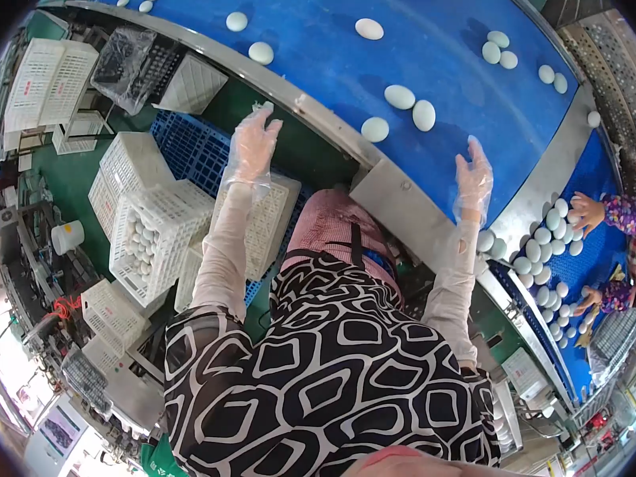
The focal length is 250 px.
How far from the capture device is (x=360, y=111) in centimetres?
42.6

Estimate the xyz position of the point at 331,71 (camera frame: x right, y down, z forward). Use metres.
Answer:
(0.027, -0.347, 0.419)

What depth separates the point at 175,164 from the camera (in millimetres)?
1249

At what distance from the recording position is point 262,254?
1.06 meters

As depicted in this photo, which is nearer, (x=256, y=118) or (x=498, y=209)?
(x=256, y=118)

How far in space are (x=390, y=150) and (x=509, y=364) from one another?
2549mm

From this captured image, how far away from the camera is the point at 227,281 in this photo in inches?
13.98

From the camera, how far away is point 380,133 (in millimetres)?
418

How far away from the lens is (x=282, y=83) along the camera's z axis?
429 millimetres

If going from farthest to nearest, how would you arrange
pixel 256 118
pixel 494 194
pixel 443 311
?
1. pixel 494 194
2. pixel 256 118
3. pixel 443 311

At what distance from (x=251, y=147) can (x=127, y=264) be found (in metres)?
1.20

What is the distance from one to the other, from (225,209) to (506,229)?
0.63 m

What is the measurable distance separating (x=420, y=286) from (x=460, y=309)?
35.0 cm

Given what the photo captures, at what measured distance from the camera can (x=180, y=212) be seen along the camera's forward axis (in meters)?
0.98

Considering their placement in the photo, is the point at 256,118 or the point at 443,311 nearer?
the point at 443,311

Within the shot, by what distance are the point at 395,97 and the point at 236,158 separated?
315 millimetres

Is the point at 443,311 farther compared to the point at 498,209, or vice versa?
the point at 498,209

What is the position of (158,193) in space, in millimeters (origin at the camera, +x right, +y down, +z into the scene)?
(-783, -225, 996)

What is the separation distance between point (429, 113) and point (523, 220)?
377 millimetres

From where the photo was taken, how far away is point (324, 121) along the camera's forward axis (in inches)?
16.73

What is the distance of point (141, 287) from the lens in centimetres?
99.4

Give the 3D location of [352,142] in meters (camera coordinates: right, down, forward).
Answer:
(0.062, -0.178, 0.424)

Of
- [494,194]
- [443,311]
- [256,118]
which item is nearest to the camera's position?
[443,311]
